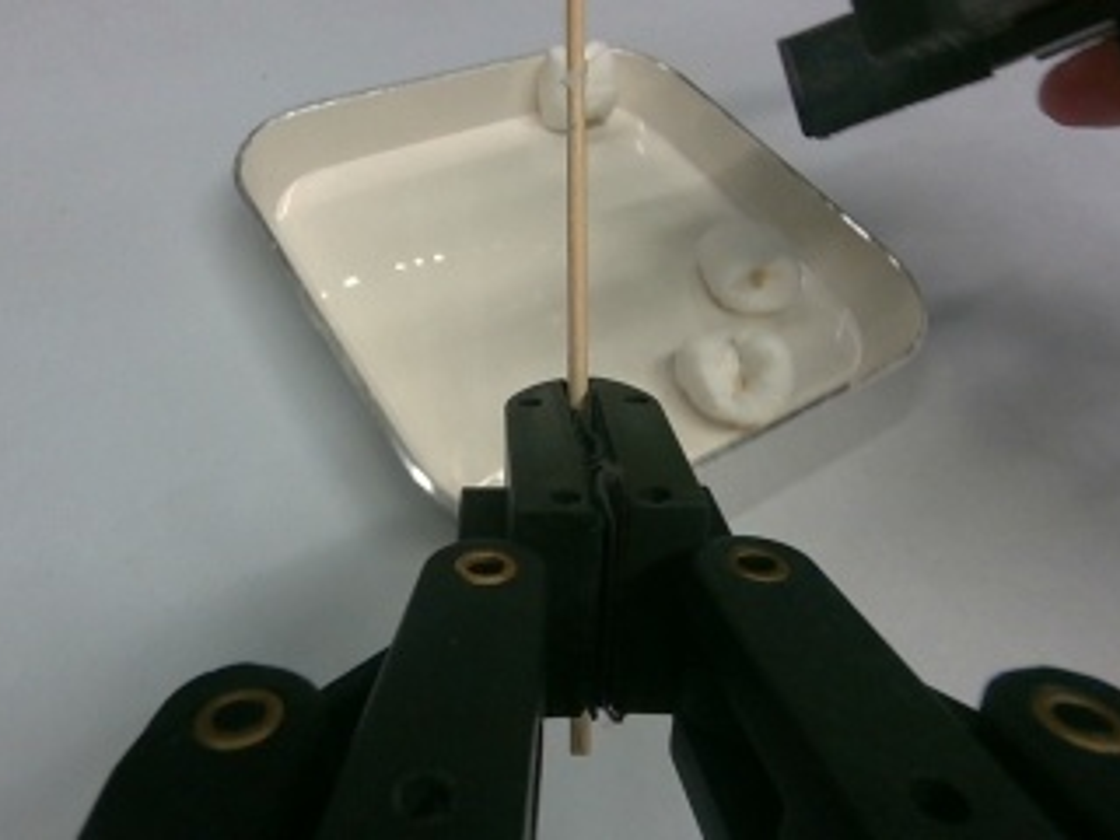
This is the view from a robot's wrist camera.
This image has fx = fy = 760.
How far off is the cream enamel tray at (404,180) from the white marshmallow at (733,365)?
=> Roughly 11.6 cm.
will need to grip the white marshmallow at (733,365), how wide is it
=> Best guess: 2.8 cm.
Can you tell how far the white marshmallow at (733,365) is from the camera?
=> About 18.3 cm.
